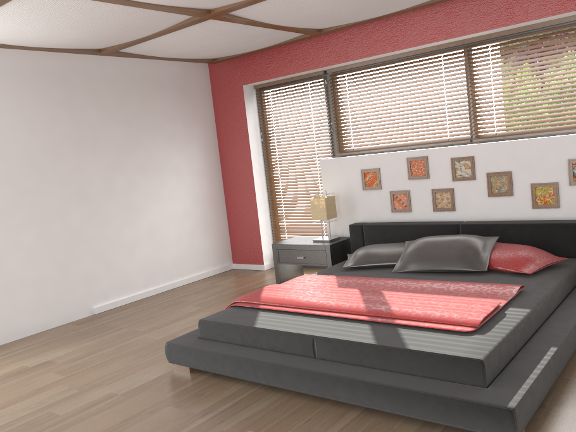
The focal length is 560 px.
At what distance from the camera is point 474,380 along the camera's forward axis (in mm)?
2496

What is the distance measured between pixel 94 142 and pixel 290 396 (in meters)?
3.39

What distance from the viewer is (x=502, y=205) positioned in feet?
15.0

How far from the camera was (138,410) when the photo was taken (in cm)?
307

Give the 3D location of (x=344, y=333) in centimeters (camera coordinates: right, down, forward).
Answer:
(30, 63, 302)

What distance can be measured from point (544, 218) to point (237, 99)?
3.48 meters

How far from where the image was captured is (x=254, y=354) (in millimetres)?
3205

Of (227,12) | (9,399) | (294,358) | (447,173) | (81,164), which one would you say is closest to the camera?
(294,358)

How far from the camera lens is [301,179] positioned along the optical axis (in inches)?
245

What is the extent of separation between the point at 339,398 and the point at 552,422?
96 centimetres

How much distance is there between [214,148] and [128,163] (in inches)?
47.9

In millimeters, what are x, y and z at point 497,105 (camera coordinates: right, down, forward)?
(1769, -937, 4743)

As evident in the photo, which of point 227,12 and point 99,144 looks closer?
point 227,12

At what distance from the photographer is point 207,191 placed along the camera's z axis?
6458 mm

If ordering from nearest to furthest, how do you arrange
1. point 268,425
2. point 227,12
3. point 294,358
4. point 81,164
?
point 268,425, point 294,358, point 227,12, point 81,164

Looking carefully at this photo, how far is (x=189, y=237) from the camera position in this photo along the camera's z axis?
6.24 metres

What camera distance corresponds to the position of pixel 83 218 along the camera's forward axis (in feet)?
17.2

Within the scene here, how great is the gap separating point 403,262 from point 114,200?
2895mm

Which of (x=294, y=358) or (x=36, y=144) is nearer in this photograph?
(x=294, y=358)

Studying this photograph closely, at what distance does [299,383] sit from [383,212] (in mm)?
2638

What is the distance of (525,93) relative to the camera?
458 centimetres

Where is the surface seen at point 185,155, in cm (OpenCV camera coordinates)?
(-114, -67, 621)

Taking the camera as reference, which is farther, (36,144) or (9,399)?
(36,144)
